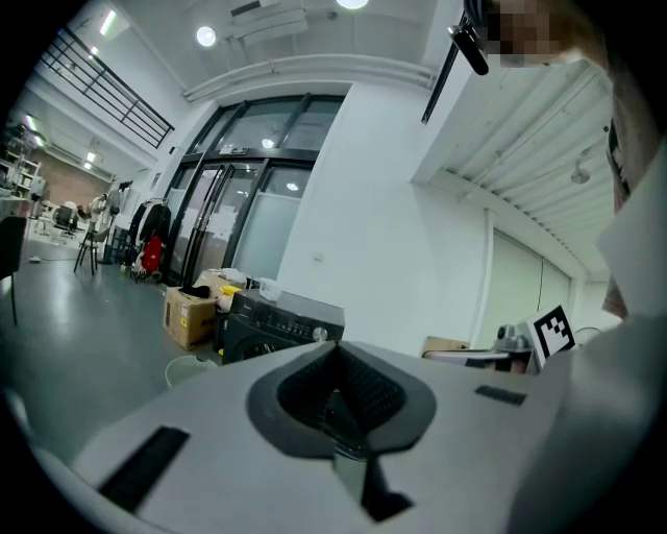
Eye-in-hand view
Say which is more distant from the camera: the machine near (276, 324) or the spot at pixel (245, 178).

spot at pixel (245, 178)

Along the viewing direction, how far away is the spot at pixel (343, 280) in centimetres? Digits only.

156

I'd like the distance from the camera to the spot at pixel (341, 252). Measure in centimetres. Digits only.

158

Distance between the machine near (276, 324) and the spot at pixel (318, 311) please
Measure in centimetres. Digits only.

25

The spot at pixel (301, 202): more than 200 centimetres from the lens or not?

no

